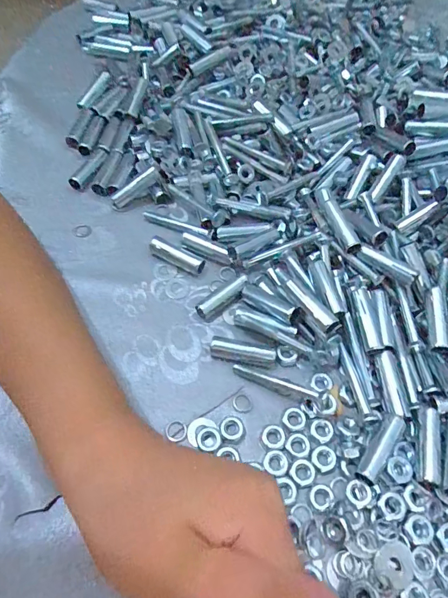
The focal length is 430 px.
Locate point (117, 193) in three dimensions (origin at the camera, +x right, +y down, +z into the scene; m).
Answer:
(-0.077, -0.076, 0.309)

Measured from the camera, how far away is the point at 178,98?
35.8 cm

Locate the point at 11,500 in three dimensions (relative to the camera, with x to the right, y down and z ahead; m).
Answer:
(-0.104, 0.098, 0.208)

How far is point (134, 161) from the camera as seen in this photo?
332 mm

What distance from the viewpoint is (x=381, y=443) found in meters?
0.222

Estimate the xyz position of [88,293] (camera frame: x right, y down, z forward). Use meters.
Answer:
(-0.089, -0.003, 0.279)

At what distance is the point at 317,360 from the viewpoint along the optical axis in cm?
25.6

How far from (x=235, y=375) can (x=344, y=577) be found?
0.111 m

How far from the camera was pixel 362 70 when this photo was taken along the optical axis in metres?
0.382

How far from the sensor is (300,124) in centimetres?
34.4

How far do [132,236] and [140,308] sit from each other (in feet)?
0.187

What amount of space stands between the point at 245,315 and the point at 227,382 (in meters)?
0.044

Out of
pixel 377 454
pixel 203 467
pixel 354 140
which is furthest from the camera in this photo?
pixel 354 140

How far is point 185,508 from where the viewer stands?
0.152 meters

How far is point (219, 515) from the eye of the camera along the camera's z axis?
0.148 meters

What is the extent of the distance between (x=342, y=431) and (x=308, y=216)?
15.2cm

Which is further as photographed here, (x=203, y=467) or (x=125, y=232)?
(x=125, y=232)

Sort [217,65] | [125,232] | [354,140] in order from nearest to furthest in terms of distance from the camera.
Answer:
[125,232] < [354,140] < [217,65]

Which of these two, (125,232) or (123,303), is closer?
(123,303)

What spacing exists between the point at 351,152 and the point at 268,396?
0.206m

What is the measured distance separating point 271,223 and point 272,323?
82mm

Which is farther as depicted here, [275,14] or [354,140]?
[275,14]

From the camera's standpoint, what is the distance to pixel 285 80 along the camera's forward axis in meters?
0.365
